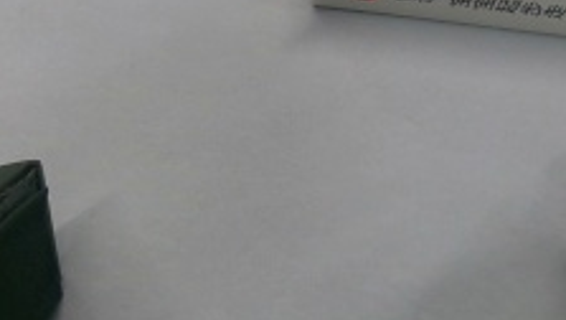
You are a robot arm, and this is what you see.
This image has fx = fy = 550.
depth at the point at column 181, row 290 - 9.6 centimetres
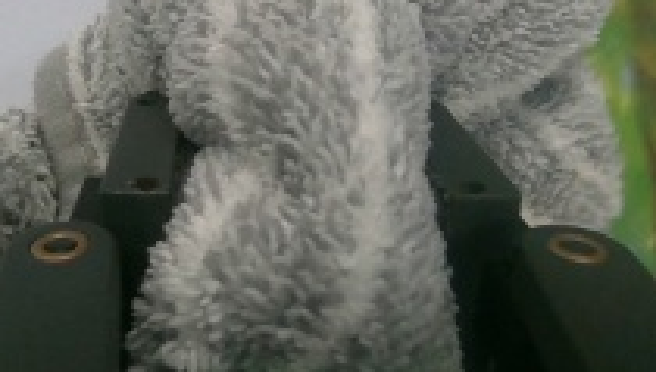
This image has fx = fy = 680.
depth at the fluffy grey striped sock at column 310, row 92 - 7.6 centimetres
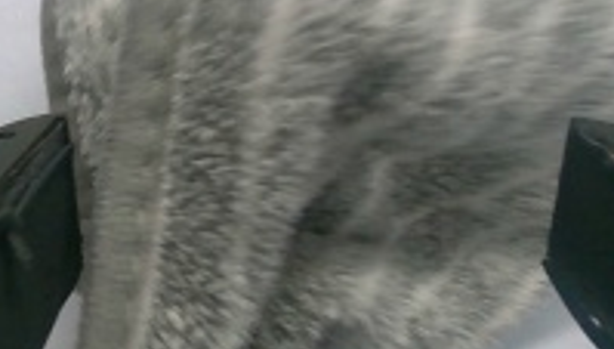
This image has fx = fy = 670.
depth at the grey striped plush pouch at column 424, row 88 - 12.3 centimetres
